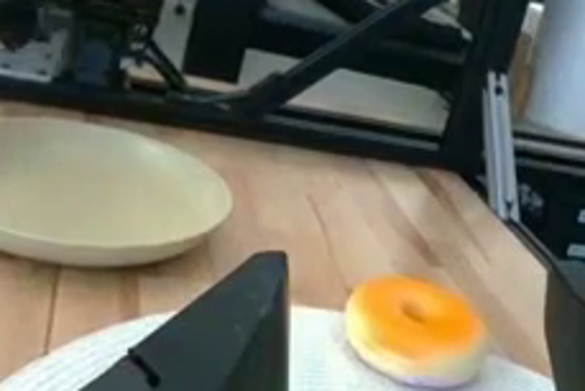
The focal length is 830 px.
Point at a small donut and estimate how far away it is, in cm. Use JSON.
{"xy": [417, 336], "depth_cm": 41.7}
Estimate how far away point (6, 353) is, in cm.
35.0
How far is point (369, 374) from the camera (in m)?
0.399
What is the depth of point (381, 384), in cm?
39.2
